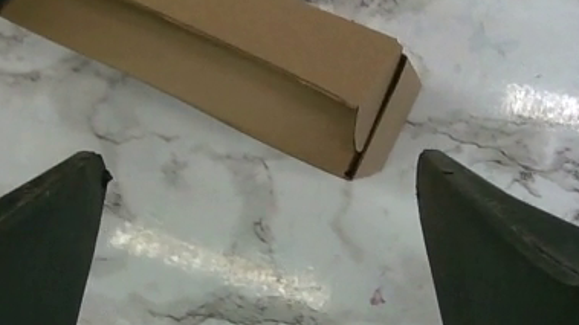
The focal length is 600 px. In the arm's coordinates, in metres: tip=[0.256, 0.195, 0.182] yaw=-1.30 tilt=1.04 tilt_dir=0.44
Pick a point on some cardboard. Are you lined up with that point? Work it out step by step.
Cardboard: pixel (310, 83)
Where the gripper would land if lowered vertically: (322, 169)
Gap right in the image ~ 0.003 m
Gap up in the image ~ 0.027 m
Image right, in the arm's axes = (cos(yaw), sin(yaw)) = (cos(-1.30), sin(-1.30)) = (0.267, -0.964)
Image up, in the arm's axes = (-sin(yaw), cos(yaw)) = (0.964, 0.267)
Move = gap right * image right + gap up * image up = 0.003 * (0.267, -0.964) + 0.027 * (0.964, 0.267) = (0.027, 0.004) m
Target = tip + move = (0.256, 0.195) + (0.027, 0.004) = (0.283, 0.199) m
Length of the move = sqrt(0.027**2 + 0.004**2) = 0.027 m
Lined up (within 0.02 m)? 0.027 >= 0.02, so no
